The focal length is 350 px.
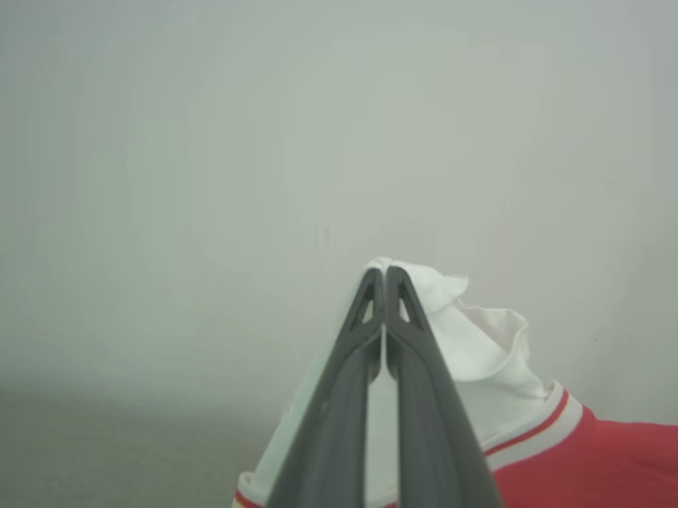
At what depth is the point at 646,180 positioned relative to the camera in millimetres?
558

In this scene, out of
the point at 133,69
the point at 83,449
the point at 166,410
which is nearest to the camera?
the point at 83,449

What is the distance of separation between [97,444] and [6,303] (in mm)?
304

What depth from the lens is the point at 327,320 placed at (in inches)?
22.27

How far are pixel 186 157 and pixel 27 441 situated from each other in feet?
1.181

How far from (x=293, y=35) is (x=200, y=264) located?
34.2 cm

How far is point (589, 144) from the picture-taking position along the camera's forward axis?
537 millimetres

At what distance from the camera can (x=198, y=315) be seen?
543 mm

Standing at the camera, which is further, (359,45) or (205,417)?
(205,417)

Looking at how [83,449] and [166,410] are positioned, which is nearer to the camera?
[83,449]

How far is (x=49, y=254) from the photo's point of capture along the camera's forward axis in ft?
1.656

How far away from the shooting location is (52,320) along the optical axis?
522 mm

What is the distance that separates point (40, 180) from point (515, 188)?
68.8 cm

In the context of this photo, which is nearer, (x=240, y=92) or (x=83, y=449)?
(x=83, y=449)

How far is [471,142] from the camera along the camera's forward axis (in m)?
0.524

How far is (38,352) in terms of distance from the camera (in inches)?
20.77

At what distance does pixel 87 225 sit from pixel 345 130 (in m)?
0.380

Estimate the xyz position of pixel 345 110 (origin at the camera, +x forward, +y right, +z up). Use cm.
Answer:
(50.1, 1.0, 20.5)

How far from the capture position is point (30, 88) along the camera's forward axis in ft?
1.508

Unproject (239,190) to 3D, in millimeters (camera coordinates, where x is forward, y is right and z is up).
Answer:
(513, -141, 89)

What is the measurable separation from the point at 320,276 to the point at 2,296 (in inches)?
17.54

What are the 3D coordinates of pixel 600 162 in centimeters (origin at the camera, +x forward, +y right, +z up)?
(54.5, 45.0, 16.0)

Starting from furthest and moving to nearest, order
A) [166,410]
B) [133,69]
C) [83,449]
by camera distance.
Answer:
[166,410], [133,69], [83,449]
